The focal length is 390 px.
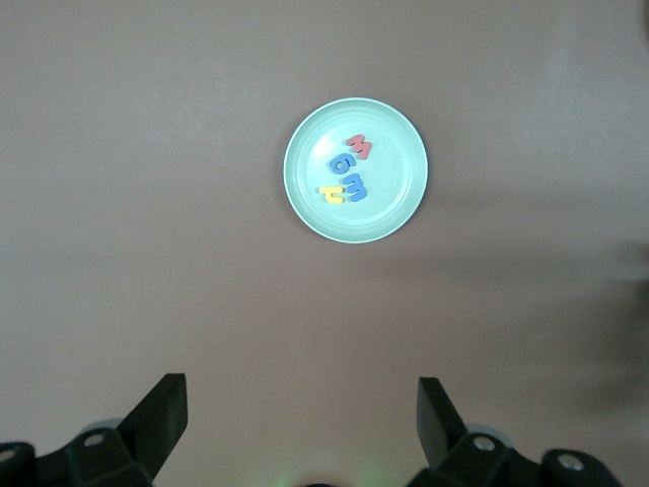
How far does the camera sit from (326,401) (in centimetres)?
65.4

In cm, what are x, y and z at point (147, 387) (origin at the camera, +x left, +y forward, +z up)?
(30.7, 66.6, -23.8)

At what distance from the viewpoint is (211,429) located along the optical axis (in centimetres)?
67.9

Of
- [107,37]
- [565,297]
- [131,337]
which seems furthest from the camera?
[131,337]

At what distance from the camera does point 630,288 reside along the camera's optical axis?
590mm

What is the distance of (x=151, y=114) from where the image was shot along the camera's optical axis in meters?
0.565

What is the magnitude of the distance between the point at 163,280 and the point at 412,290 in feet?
1.283

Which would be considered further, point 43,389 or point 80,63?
point 43,389

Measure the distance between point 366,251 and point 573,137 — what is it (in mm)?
330

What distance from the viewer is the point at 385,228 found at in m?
0.567

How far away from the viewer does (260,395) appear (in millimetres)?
659

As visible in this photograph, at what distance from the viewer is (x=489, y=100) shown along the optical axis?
1.767 feet

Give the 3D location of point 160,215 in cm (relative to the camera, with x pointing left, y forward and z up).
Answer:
(25.5, 59.9, 4.9)

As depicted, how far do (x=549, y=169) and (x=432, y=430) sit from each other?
21.23 inches

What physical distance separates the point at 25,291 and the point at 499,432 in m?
0.816

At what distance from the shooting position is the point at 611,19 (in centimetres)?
51.0

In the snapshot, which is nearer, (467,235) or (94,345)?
(467,235)
